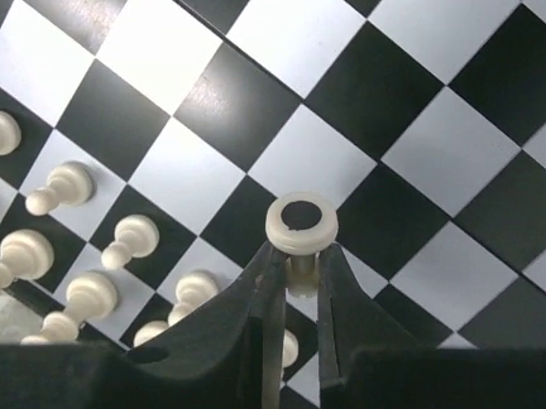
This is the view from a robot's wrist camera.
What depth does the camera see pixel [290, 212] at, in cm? The depth is 13.6 cm.
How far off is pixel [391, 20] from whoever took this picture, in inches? 6.3 in from the camera.
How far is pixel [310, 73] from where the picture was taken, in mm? Pixel [310, 73] sits about 172 mm away.
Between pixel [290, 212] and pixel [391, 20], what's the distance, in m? I'd say 0.069 m.
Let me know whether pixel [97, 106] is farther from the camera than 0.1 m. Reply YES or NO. YES
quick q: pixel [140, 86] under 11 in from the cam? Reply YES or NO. YES
